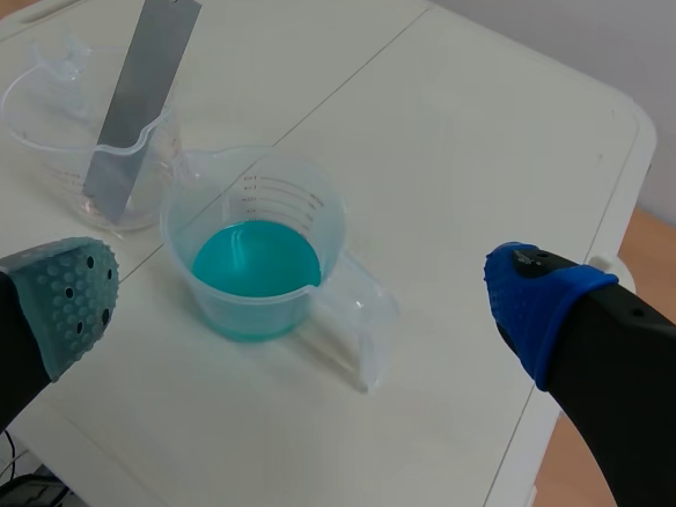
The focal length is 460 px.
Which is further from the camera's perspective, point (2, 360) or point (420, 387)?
point (420, 387)

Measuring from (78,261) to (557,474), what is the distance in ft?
1.592

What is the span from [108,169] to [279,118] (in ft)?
0.559

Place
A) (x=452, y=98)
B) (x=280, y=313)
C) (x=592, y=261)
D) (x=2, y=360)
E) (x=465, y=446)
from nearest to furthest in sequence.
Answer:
(x=2, y=360) → (x=280, y=313) → (x=465, y=446) → (x=592, y=261) → (x=452, y=98)

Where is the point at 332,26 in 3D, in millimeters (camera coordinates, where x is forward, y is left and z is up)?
(472, 5, 240)

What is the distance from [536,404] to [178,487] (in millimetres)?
216

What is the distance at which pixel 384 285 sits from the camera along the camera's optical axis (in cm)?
31.9

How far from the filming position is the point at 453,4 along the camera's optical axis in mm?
631

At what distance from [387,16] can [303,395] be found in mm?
417

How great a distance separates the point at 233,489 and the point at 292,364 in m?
0.075

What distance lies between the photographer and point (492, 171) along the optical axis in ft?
1.273

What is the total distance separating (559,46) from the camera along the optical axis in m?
0.588

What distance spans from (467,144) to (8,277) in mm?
381

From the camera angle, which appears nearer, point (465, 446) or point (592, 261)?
point (465, 446)

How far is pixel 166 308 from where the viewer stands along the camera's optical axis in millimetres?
291

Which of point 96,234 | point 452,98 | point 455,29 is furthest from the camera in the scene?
point 455,29

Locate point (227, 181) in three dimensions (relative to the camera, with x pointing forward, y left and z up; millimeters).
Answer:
(264, 64, 42)

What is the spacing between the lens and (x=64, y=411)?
0.253m

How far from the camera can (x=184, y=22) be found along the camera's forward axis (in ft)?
0.834

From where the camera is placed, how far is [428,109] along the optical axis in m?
0.422

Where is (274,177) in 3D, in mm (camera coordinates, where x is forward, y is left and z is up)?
(270, 37, 45)

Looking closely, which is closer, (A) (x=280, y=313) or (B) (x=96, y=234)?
(A) (x=280, y=313)

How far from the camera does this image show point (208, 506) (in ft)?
0.780
